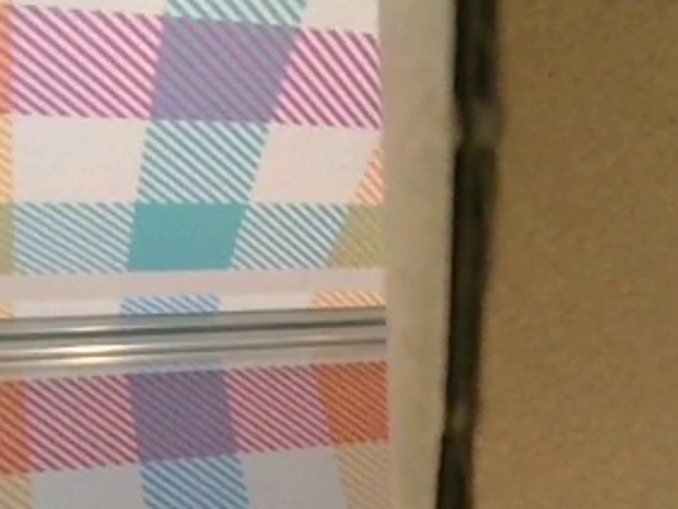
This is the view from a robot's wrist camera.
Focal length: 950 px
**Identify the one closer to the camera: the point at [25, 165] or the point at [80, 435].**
Going with the point at [25, 165].

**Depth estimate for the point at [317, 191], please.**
It's about 78.2 cm away.

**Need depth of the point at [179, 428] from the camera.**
Around 83.9 cm.

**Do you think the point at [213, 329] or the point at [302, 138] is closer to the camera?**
I'd say the point at [302, 138].

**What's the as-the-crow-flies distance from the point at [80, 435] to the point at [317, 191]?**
My estimate is 28.9 cm.

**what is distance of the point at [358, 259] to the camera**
About 87.0 cm.

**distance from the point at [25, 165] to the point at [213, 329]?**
About 25.7 cm, straight-line.

